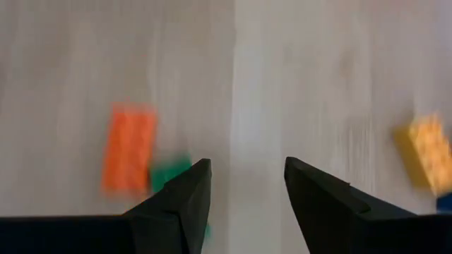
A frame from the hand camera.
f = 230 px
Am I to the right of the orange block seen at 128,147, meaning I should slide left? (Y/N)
Y

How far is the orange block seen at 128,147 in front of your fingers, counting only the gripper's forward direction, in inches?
Around 2.3 in

